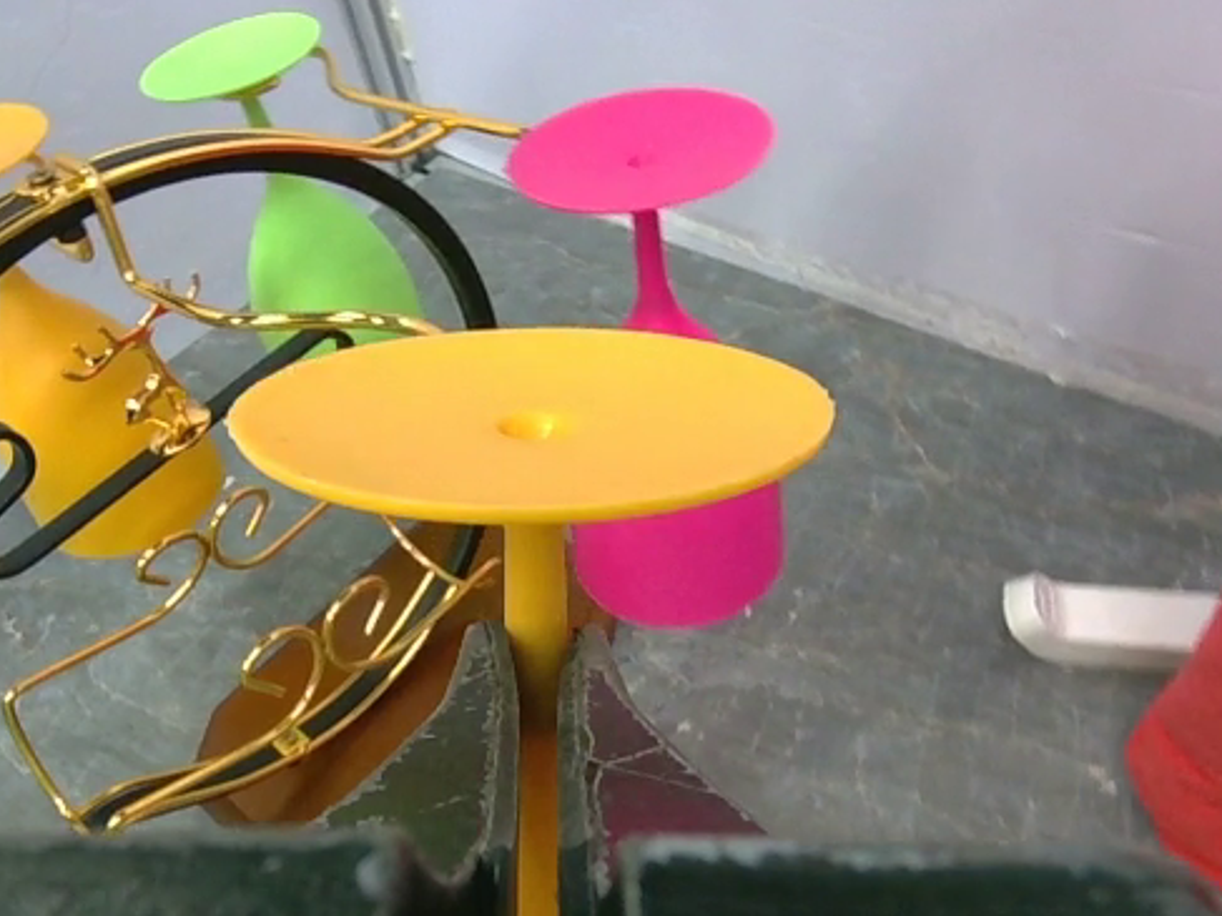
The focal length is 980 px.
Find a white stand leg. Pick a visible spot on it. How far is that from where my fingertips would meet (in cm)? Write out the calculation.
Where the fingertips would meet: at (544, 654), depth ≈ 14.9 cm
White stand leg: at (1062, 621), depth ≈ 41.9 cm
Forward = object depth - fingertip depth = 41.9 - 14.9 = 27.0 cm
Right of the fingertips ≈ 22.0 cm
Down from the fingertips ≈ 1.7 cm
Total distance = √(forward² + right² + down²) = √(27.0² + 22.0² + 1.7²) = 34.9 cm
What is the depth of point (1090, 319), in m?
0.506
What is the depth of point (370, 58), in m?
0.795
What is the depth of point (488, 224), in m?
0.743
